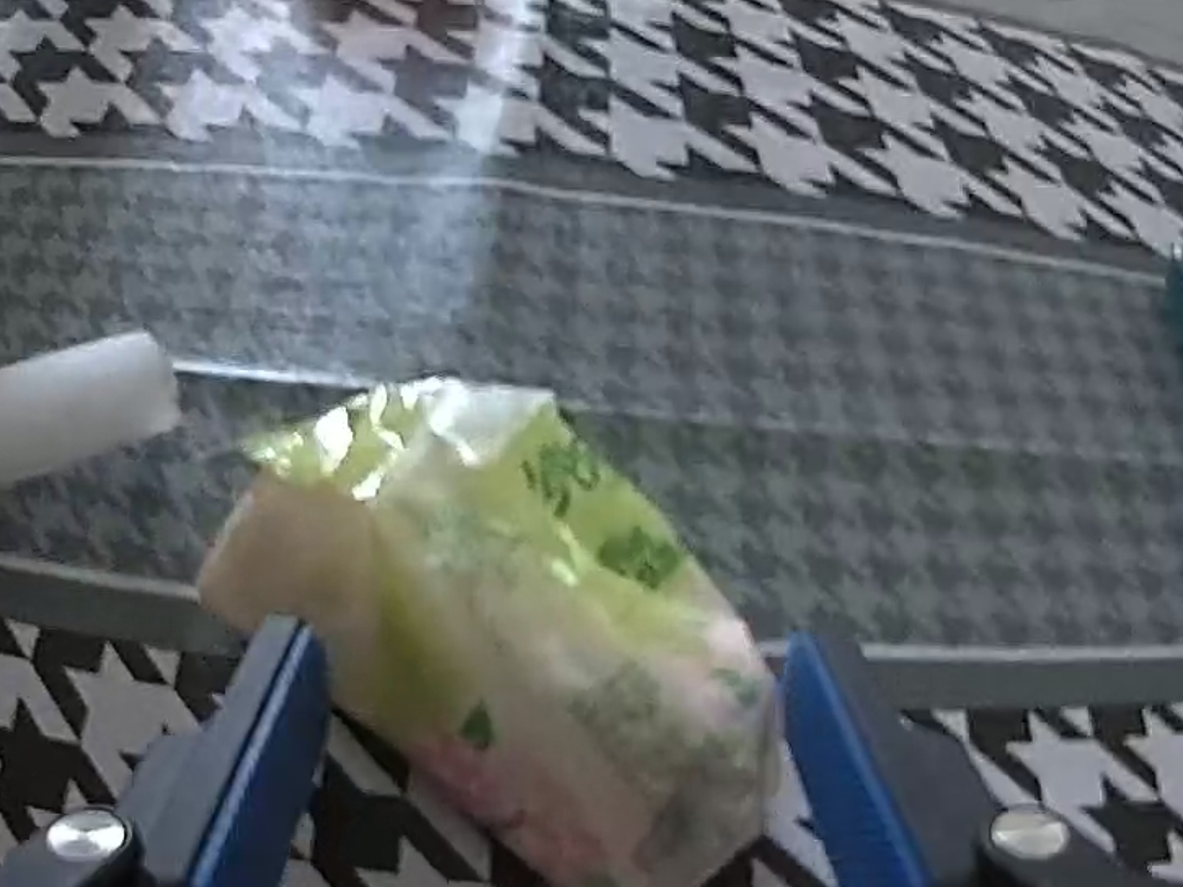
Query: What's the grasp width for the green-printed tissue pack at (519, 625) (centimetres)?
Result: 4.7
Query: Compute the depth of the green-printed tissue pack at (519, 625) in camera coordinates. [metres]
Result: 0.116
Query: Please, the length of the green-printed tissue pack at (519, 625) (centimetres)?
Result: 8.0
